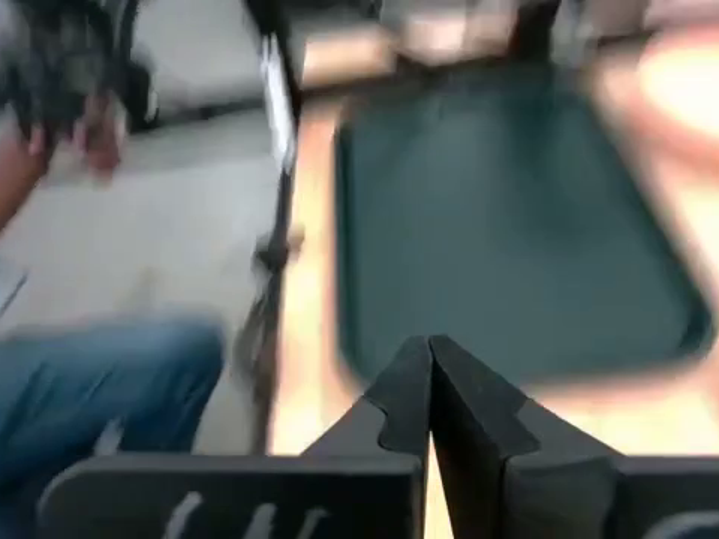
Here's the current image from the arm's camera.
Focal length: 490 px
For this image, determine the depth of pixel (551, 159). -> Approximately 55.7 centimetres.
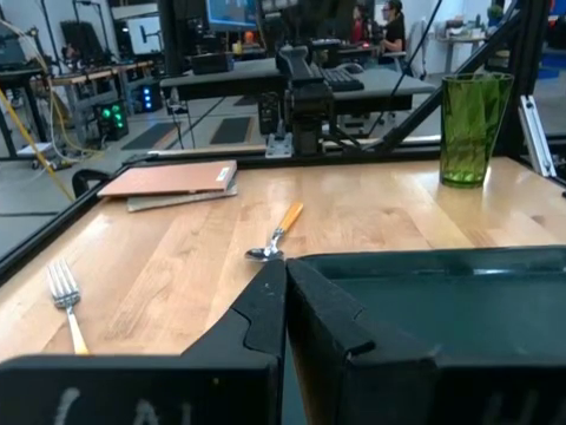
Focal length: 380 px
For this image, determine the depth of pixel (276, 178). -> Approximately 69.0 centimetres.
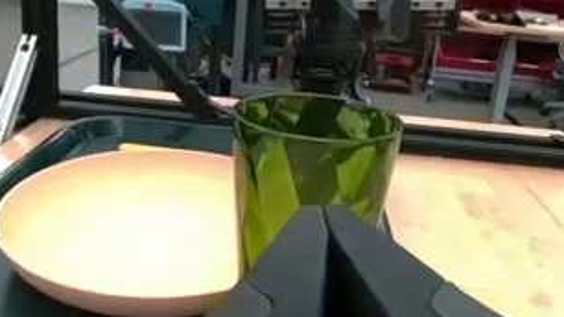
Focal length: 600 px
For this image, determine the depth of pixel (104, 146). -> Approximately 66.0 centimetres.
